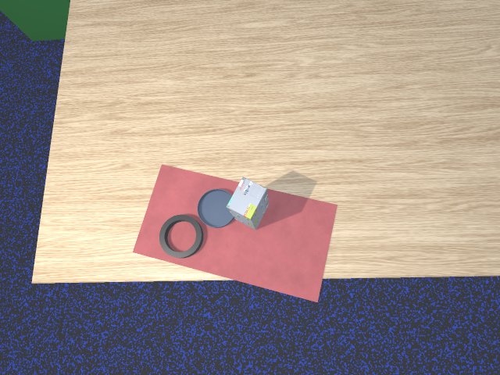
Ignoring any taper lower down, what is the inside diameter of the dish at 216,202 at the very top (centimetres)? 9.2
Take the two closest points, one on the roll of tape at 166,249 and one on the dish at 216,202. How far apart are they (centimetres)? 1.0
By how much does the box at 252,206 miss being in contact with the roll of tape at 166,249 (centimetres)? 8.4
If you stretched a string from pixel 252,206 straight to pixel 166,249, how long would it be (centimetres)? 26.3
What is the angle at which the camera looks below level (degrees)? 75
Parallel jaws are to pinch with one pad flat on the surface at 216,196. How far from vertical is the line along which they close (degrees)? 1
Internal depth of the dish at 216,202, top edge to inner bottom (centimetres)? 1.6
